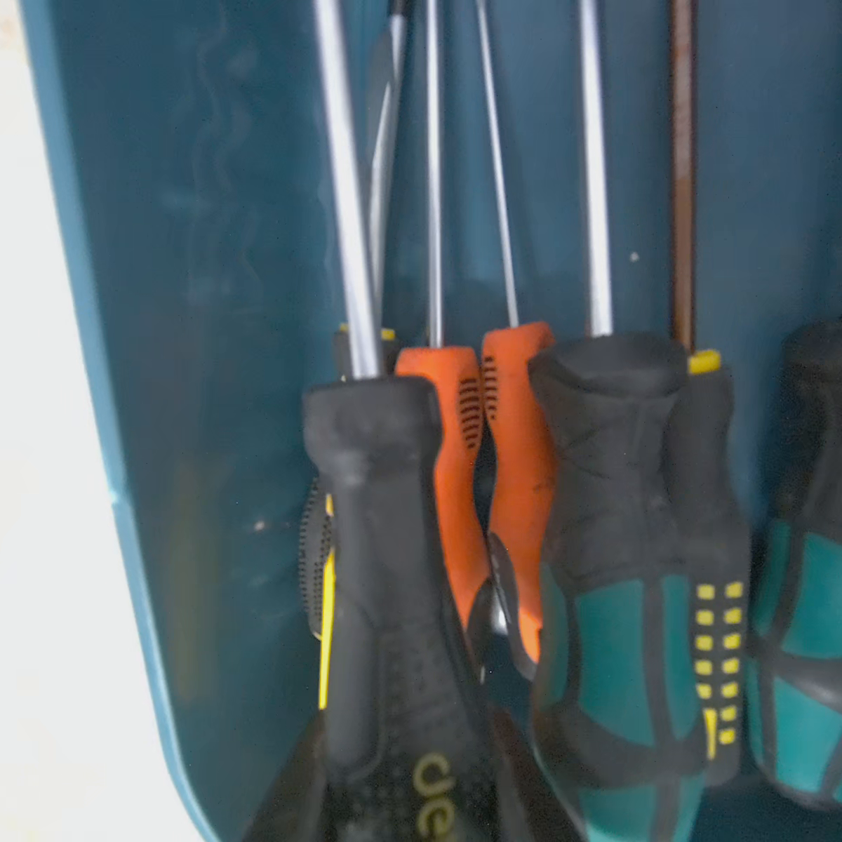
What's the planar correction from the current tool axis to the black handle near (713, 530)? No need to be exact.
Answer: Right 6 cm, up 3 cm.
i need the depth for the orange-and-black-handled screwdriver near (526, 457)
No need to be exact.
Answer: Approximately 10 cm.
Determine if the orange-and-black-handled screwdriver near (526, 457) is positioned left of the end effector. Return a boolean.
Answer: False
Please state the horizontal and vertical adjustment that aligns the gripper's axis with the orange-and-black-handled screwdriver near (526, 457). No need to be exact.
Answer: Right 2 cm, up 4 cm.
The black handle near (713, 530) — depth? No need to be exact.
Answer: Approximately 9 cm.
